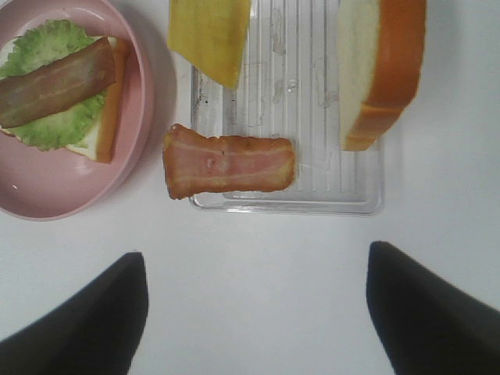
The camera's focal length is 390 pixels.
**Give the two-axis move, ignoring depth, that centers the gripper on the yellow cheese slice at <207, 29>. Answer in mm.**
26 mm left / 69 mm up.

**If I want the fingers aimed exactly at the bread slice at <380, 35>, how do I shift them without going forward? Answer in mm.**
60 mm right / 67 mm up.

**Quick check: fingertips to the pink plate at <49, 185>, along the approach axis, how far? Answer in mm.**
Roughly 242 mm.

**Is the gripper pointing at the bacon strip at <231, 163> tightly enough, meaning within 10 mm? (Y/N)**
N.

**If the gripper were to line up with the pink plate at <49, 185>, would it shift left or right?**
Left.

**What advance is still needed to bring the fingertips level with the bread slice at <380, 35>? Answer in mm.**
Roughly 84 mm.

